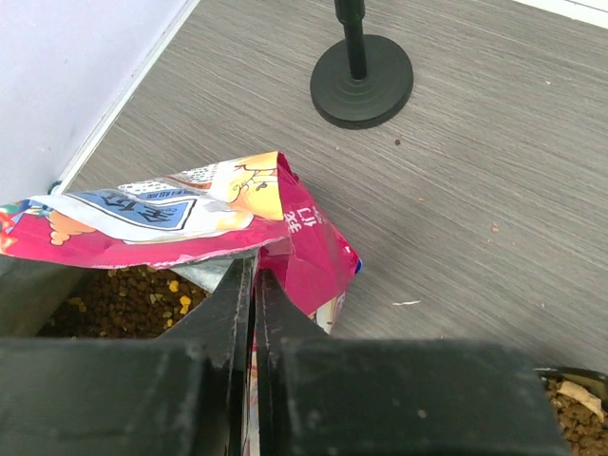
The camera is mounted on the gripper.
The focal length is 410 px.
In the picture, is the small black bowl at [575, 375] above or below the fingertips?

below

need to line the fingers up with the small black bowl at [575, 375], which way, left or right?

right

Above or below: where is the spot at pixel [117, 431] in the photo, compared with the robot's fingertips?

below

